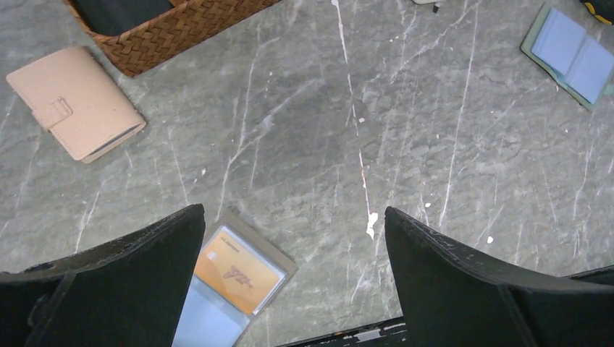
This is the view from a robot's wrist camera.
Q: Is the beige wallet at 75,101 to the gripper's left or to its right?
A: left
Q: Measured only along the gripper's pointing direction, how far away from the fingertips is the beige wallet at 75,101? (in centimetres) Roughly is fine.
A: 17 cm
